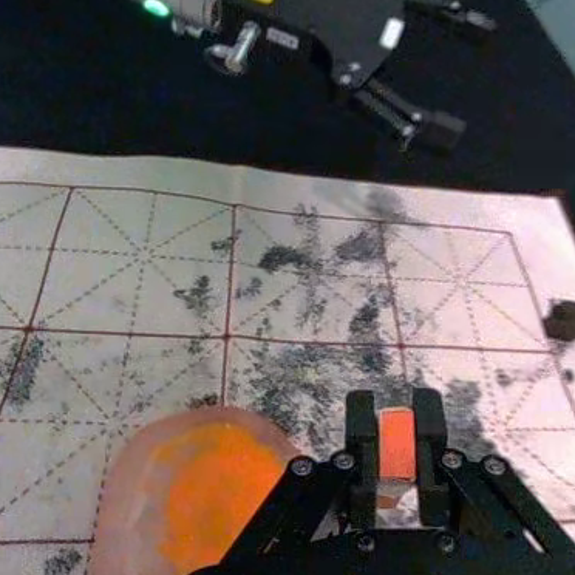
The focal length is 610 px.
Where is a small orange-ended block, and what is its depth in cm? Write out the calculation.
Position in the image: (396, 422)
Edge pixels: (397, 408), (397, 479)
Size in pixels = 479 - 408 = 71 px
Actual size ≈ 1.7 cm
Distance = focal length · actual size / size in pixels = 610 · 1.7 / 71 = 14.6 cm
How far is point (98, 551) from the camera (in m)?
0.24
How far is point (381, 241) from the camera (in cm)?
40.6
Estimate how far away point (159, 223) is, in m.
0.37
